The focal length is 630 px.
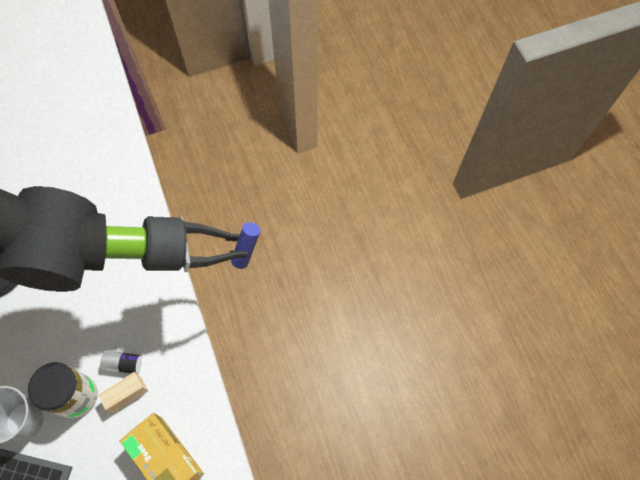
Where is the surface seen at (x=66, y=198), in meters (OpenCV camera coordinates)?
(-0.334, -0.055, 0.833)

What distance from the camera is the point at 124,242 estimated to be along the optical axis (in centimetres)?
87.4

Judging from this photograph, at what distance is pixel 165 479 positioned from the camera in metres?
0.959

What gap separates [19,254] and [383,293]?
144.7 centimetres

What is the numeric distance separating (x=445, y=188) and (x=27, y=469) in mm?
1640

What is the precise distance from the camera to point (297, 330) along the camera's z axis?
2.058m

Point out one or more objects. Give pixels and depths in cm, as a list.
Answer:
- cylinder (246, 244): 94.7 cm
- can (62, 390): 96.4 cm

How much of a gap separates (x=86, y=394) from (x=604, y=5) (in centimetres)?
249.4

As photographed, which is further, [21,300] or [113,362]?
[21,300]

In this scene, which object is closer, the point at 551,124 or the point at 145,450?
the point at 145,450

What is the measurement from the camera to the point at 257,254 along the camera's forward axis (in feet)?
7.076

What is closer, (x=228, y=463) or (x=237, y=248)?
(x=237, y=248)

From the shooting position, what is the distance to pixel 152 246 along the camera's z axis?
87.4cm

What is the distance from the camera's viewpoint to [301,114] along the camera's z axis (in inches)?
82.07

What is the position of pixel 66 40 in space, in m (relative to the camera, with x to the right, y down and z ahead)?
(-0.542, -0.426, 1.350)

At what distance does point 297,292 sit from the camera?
82.92 inches

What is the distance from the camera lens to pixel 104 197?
1210 millimetres

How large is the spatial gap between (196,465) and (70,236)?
42.4 centimetres
